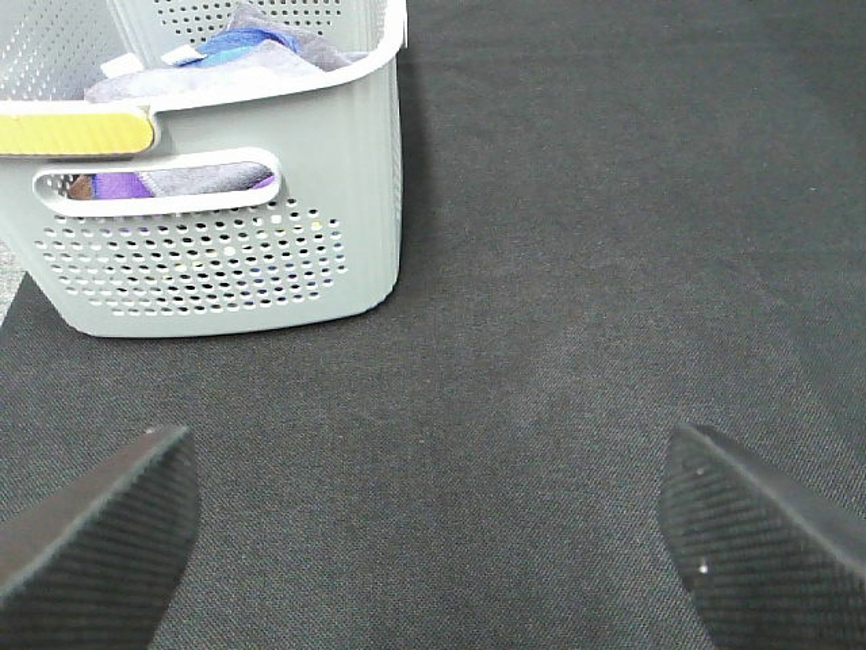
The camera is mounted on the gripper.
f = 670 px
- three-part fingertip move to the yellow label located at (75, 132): Left: 6.0 in; up: 1.4 in; forward: 7.8 in.
